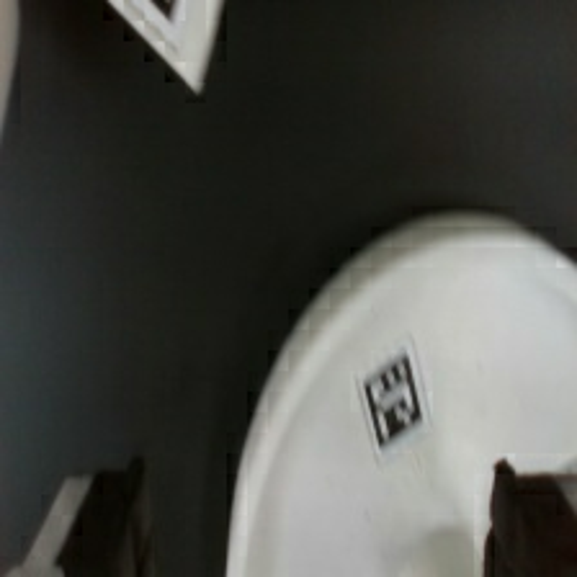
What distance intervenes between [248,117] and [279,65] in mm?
16

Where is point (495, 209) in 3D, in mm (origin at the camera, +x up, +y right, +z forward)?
(18, 86, 174)

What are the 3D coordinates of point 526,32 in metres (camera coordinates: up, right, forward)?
(0.057, 0.094, 0.163)

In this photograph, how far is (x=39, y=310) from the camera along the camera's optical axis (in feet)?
0.56

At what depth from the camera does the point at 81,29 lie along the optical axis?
152mm

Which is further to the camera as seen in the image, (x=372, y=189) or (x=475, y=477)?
(x=475, y=477)

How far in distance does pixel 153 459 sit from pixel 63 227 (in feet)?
0.22

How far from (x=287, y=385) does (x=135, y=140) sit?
0.270 feet

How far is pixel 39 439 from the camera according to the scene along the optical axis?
180 mm

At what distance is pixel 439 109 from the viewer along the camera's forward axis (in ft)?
0.54

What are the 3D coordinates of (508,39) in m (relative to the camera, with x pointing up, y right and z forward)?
(0.055, 0.086, 0.163)

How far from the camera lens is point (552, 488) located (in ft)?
0.24

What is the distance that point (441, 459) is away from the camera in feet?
0.61

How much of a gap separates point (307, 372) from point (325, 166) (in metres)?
0.05

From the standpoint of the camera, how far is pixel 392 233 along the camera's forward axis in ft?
0.57

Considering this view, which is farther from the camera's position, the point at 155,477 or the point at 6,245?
the point at 155,477

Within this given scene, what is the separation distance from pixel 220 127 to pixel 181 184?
21 millimetres

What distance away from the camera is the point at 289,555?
0.19 m

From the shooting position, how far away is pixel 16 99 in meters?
0.15

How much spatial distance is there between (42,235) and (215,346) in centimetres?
7.3

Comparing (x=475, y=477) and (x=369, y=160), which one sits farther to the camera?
(x=475, y=477)
